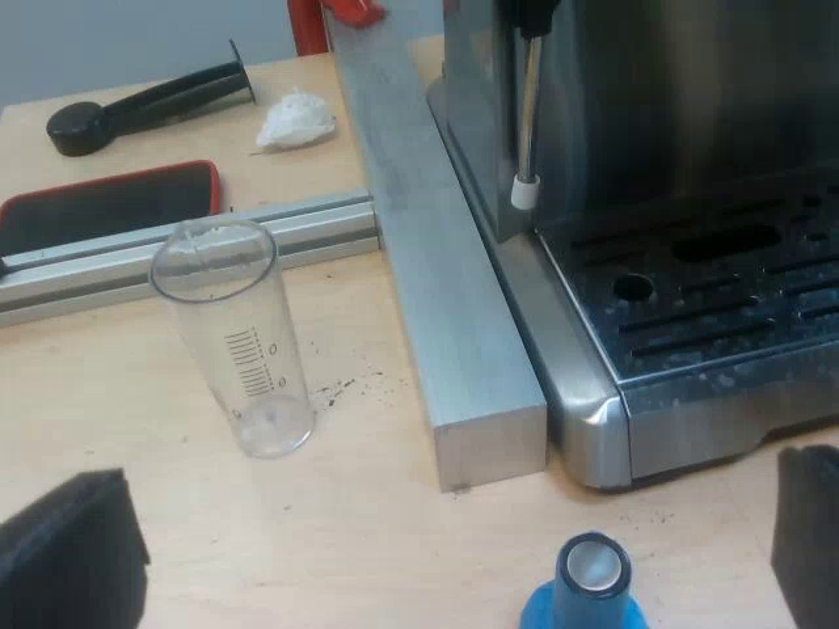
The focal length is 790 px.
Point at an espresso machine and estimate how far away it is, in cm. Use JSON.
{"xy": [643, 147], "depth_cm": 39.5}
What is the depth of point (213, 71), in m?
0.64
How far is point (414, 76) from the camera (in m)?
0.56
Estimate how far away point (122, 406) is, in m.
0.43
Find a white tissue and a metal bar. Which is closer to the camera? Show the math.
White tissue: at (302, 118), depth ≈ 58.5 cm
Metal bar: at (485, 400), depth ≈ 34.7 cm
Comparison: 34.7 < 58.5
Closer: metal bar
